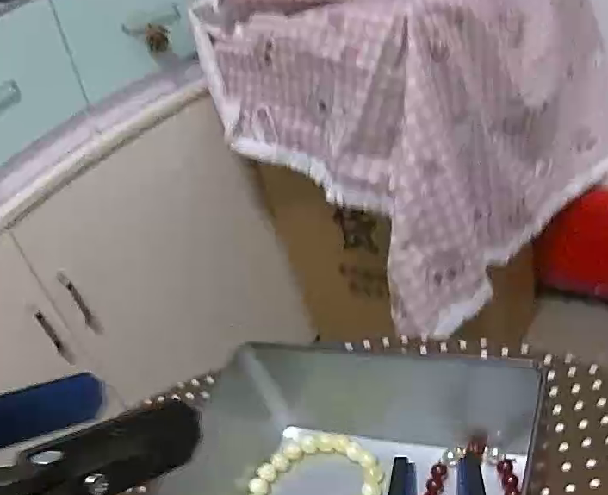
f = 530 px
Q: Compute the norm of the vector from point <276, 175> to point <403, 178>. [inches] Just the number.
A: 15.1
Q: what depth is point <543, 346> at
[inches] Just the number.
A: 46.8
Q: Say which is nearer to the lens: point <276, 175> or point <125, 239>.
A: point <125, 239>
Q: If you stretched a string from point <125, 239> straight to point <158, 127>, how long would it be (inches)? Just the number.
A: 8.1
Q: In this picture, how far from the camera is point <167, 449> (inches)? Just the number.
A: 5.2
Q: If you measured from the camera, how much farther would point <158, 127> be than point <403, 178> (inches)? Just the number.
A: 7.1
